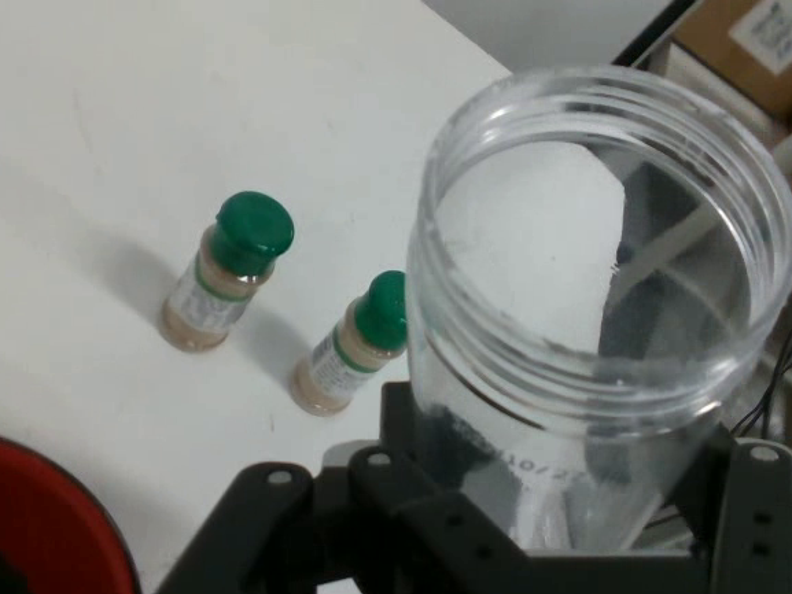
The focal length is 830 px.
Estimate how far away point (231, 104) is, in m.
0.559
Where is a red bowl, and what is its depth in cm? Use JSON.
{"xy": [26, 508], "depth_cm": 33.1}
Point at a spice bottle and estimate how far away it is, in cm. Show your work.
Pixel: (253, 232)
Opposite edges: (196, 254), (255, 292)
Apparent size = sqrt((255 - 196)**2 + (292 - 254)**2) = 70 px
Real size ~ 3.3 cm
Distance from the camera = focal length * real size / apparent size = 830 * 3.3 / 70 = 39.1 cm
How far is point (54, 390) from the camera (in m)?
0.405
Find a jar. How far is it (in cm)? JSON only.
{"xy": [567, 421], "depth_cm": 14.3}
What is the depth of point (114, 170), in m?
0.484
